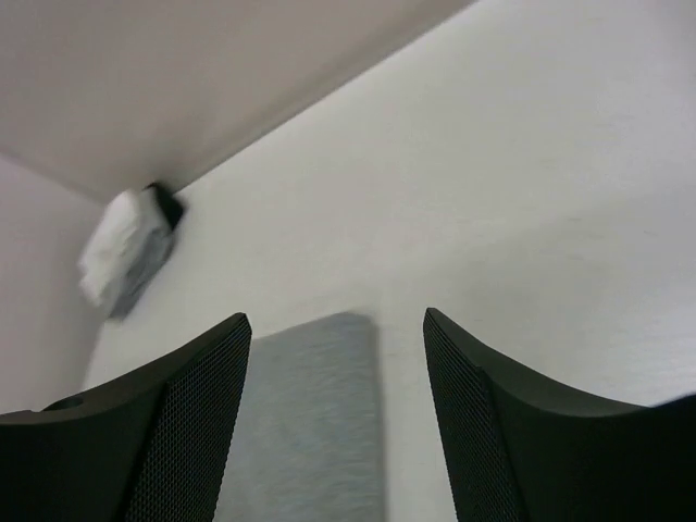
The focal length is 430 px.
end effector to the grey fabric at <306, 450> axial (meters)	0.03
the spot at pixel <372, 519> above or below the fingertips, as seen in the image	below
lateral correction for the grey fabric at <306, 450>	left
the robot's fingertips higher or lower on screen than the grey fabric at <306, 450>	higher
